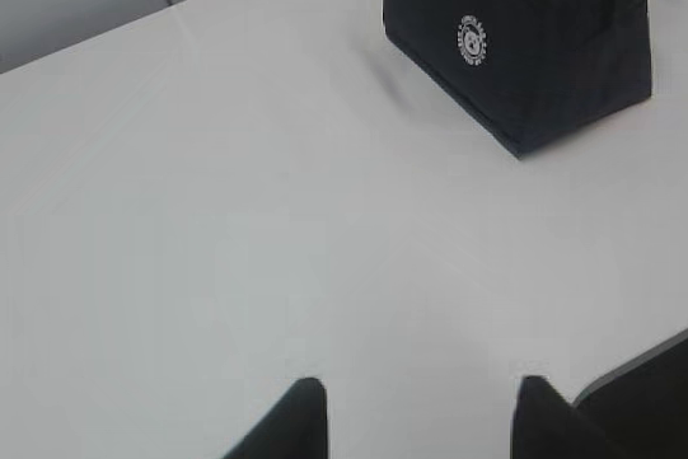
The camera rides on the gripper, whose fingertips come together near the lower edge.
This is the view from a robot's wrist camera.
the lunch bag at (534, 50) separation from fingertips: 34 cm
